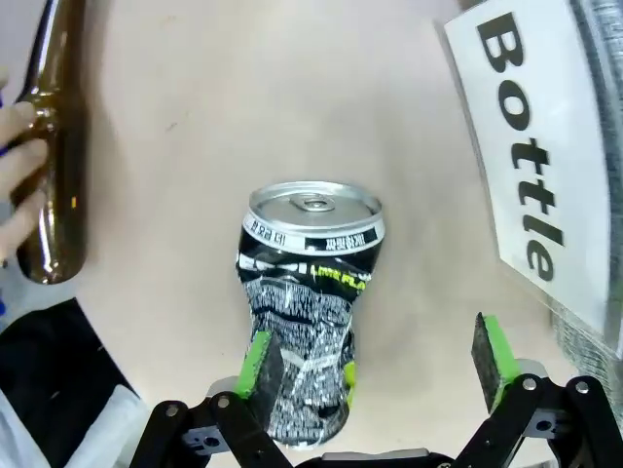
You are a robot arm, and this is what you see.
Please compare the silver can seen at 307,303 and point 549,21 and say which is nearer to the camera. The nearer one is point 549,21.
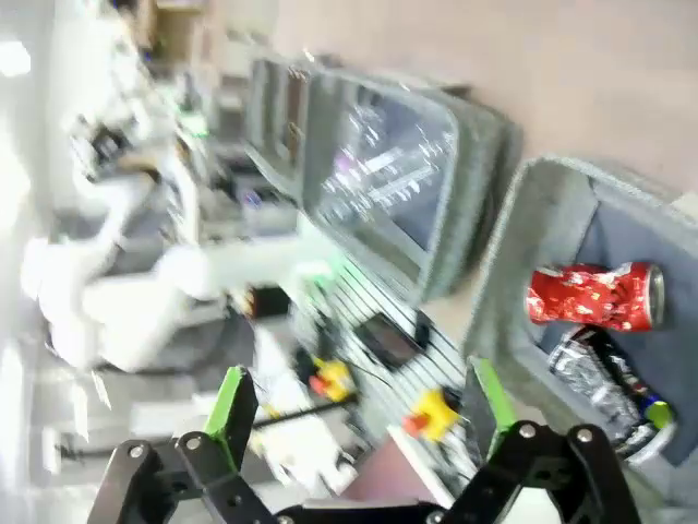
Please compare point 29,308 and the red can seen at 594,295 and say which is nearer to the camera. The nearer one is the red can seen at 594,295.
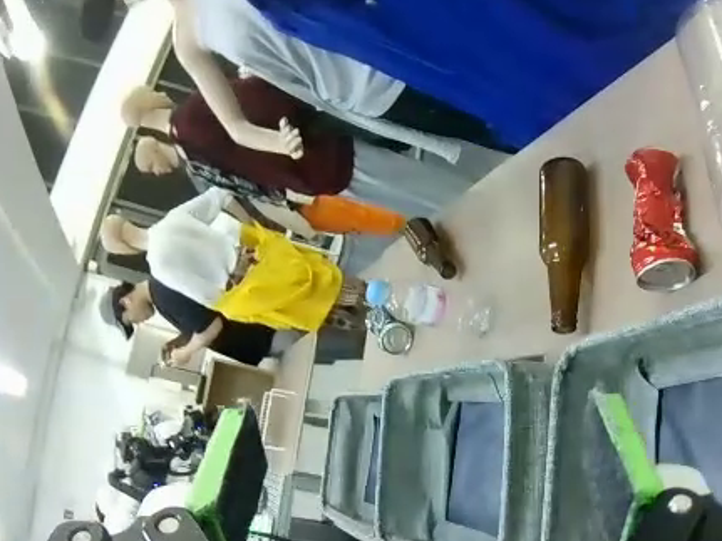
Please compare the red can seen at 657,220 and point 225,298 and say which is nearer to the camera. The nearer one is the red can seen at 657,220.
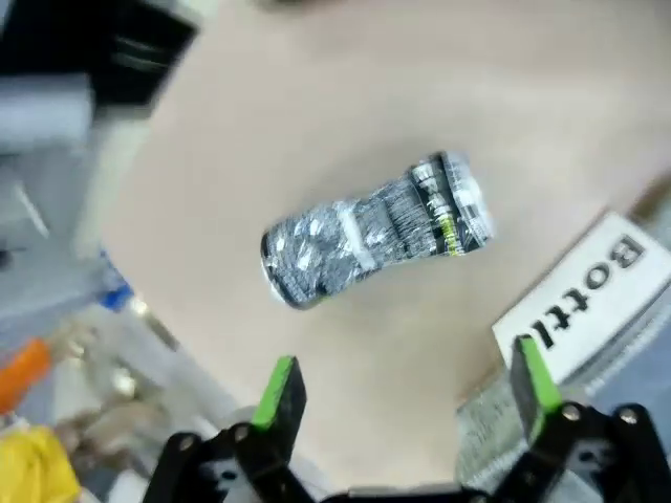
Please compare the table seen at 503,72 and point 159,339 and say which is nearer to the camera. The nearer one is the table seen at 503,72.
